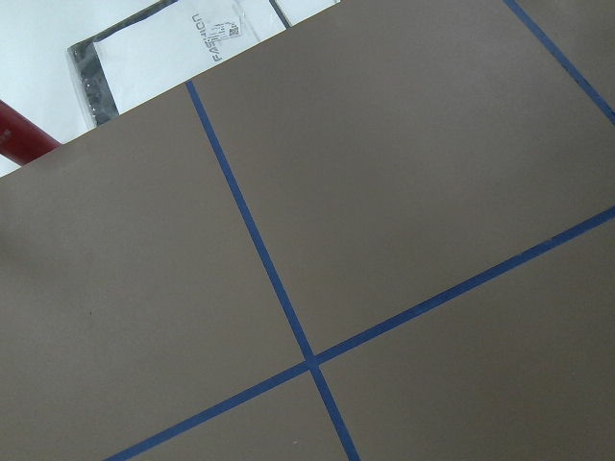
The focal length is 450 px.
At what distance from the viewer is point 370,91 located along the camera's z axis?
53.9 cm

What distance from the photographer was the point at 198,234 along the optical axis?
520mm

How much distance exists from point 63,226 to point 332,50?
1.326 feet

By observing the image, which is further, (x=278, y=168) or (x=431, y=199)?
(x=278, y=168)

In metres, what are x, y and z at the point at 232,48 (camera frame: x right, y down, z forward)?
(-0.124, -0.301, 0.727)

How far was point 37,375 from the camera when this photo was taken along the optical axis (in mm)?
500

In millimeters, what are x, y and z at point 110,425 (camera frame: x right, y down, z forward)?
(-208, 202, 468)

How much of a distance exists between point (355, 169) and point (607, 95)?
0.284 metres

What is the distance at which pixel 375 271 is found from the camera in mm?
469

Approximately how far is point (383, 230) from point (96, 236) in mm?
345

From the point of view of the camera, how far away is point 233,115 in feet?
1.849

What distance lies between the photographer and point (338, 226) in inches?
19.37

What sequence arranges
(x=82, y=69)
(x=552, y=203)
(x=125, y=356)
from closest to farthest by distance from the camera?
(x=552, y=203)
(x=125, y=356)
(x=82, y=69)

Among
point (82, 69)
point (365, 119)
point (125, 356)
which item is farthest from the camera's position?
point (82, 69)

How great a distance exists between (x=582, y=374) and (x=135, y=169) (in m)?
0.535

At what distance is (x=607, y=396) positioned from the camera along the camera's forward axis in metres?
0.394

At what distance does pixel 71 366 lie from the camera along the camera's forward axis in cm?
49.6

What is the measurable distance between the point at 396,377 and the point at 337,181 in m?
0.219

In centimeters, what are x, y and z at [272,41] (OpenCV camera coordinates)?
(-4.7, -25.3, 59.0)

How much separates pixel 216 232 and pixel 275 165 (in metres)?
0.105

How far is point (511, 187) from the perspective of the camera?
1.542ft

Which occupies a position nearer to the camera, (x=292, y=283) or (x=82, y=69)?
(x=292, y=283)
